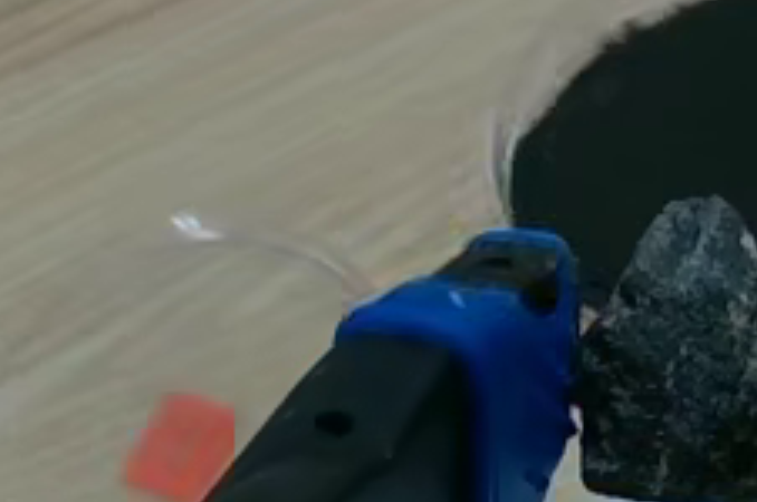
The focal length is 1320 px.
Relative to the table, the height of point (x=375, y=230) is 0mm.
